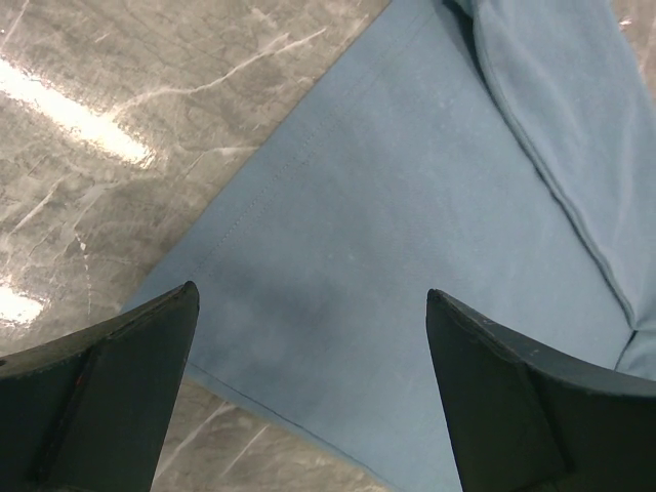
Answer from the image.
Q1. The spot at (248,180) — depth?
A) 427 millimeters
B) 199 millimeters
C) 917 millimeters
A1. B) 199 millimeters

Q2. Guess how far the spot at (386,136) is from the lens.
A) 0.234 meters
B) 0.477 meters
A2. A) 0.234 meters

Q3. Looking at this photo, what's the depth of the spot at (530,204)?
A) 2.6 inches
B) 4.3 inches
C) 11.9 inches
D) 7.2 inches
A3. C) 11.9 inches

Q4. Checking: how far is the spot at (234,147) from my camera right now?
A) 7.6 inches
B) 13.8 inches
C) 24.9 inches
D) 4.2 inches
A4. A) 7.6 inches

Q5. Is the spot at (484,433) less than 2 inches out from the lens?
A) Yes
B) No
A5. B) No

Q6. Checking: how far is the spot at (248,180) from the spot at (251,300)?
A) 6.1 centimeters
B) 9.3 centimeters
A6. A) 6.1 centimeters

